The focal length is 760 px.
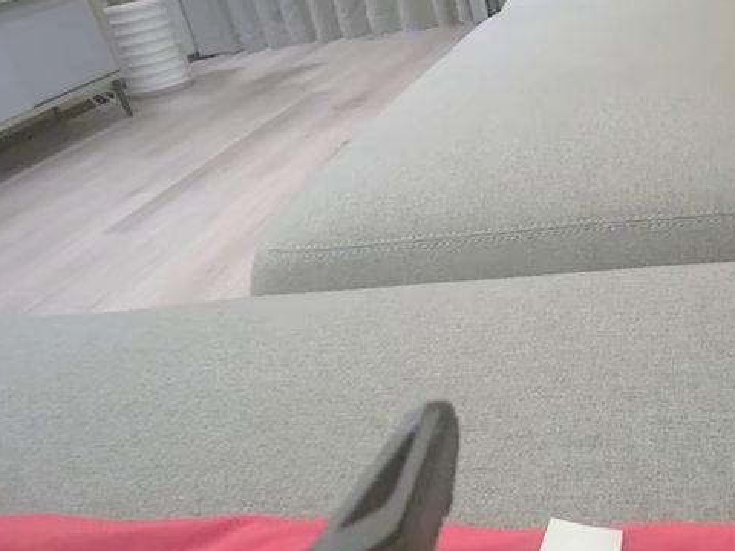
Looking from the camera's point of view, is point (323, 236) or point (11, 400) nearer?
point (11, 400)

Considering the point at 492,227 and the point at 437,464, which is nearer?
the point at 437,464

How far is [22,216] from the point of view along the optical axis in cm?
240.6

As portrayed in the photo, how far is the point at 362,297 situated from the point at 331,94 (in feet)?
8.374

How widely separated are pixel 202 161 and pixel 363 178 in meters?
1.801

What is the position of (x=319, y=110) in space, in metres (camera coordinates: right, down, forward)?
(-0.145, -0.551, 2.791)

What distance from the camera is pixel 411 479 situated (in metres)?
0.093

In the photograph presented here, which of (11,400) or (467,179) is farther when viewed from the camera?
(467,179)

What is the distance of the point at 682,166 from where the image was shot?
0.621 meters

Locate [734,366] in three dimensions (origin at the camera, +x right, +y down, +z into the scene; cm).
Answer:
(16.2, 3.9, 31.2)

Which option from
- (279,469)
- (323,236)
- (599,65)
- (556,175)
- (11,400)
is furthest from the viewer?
(599,65)

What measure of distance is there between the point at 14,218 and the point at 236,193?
0.674m

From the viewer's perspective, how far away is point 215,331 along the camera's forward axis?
0.524m

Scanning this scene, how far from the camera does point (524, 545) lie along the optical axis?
9.17 inches

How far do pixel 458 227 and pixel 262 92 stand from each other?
273.8cm

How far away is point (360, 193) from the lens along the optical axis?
0.757m

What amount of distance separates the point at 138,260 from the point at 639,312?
5.251ft

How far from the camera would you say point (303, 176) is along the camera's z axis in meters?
2.136

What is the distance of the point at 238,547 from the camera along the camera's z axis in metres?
0.288

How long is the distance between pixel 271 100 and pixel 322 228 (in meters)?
2.442

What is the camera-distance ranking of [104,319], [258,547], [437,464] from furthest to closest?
[104,319]
[258,547]
[437,464]

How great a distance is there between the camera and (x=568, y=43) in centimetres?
109.7

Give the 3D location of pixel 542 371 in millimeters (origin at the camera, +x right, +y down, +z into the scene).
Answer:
(81, 45, 353)
